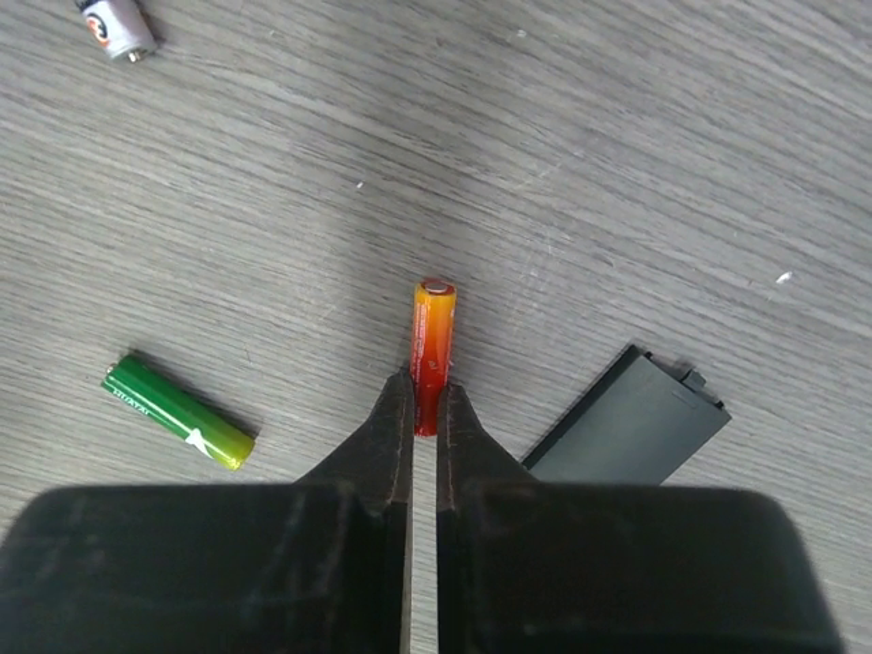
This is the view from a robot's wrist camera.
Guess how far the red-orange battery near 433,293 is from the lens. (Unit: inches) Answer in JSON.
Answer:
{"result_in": 5.1}
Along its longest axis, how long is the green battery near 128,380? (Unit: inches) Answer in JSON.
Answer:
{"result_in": 1.7}
